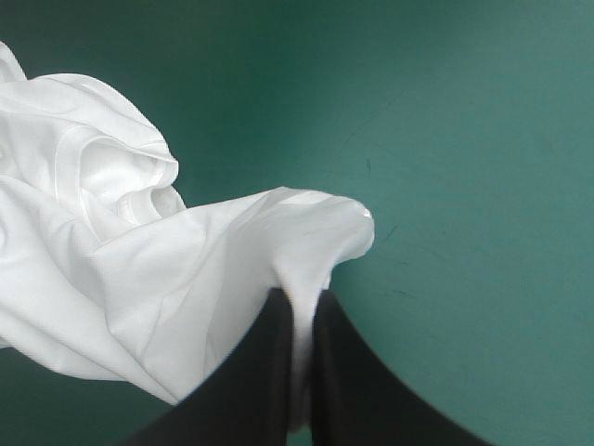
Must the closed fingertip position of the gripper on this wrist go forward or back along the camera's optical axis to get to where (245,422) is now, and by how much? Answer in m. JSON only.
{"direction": "back", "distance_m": 0.059}

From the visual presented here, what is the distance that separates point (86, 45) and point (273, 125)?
18.0 cm

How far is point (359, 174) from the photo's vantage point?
1.169 feet

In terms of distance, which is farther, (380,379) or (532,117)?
(532,117)

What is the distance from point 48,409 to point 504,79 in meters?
0.424

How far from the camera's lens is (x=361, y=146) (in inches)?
14.23

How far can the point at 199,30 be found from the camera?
395 mm

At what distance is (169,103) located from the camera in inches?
15.00

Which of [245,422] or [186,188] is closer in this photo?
[245,422]

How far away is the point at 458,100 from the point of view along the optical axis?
1.198 feet

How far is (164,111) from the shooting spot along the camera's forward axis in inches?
14.94

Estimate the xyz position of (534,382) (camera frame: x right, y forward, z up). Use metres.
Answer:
(0.163, 0.316, -0.124)

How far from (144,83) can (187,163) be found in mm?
82

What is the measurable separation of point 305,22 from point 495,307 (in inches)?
10.63

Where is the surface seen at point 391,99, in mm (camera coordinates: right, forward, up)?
(77, 369, 82)

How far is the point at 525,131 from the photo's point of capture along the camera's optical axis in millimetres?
357

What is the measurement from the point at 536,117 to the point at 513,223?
0.286 feet

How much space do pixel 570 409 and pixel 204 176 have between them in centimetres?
30.8

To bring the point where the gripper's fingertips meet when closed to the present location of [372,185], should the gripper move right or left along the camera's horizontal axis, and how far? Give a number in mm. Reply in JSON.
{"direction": "right", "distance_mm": 58}

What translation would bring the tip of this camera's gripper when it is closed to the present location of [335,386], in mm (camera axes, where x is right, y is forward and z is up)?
(5, -47, 2)

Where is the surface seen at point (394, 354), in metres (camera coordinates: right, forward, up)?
(0.070, 0.325, -0.108)

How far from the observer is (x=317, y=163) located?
36.1 centimetres

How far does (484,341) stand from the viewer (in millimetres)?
324

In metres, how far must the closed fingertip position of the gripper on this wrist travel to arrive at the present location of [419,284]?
0.232
